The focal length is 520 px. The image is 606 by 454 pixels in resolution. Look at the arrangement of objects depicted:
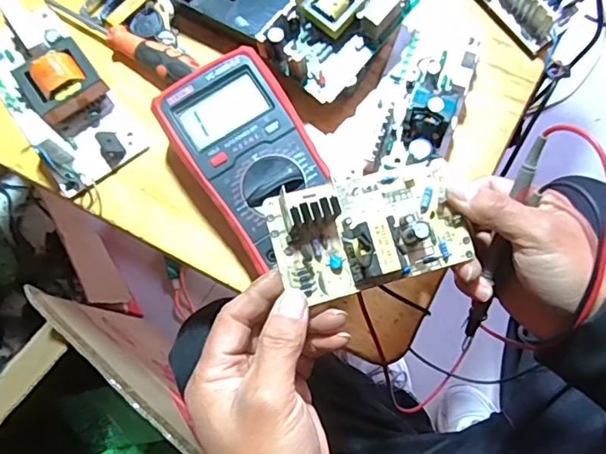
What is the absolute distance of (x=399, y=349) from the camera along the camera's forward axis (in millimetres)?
393

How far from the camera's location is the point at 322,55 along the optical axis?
1.374 feet

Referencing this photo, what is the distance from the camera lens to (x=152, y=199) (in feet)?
1.45

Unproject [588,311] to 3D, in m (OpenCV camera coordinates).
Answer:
(0.169, 0.050, 0.293)

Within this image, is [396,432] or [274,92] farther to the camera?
[396,432]

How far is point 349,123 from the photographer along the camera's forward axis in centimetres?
43.8

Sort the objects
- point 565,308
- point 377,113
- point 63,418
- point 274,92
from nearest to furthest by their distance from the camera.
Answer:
point 565,308
point 274,92
point 377,113
point 63,418

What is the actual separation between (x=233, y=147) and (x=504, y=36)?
255 millimetres

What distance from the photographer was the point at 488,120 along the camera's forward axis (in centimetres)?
43.2

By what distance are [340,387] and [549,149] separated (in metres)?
0.69

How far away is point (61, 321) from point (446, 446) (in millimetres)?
429

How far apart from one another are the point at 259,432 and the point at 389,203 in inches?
6.10

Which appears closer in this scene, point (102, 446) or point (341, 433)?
point (341, 433)

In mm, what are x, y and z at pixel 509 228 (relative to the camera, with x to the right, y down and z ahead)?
(127, 1, 309)

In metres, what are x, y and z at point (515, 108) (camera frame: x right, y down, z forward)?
(0.181, -0.100, 0.427)

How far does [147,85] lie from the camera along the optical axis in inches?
18.31

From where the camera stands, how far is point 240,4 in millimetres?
471

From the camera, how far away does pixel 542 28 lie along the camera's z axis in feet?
1.39

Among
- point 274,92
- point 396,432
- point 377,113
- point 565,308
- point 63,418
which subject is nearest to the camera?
point 565,308

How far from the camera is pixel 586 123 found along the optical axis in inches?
38.86

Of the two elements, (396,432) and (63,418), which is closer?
(396,432)

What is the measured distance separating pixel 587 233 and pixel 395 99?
0.20 meters

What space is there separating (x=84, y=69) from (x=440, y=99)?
28.1cm
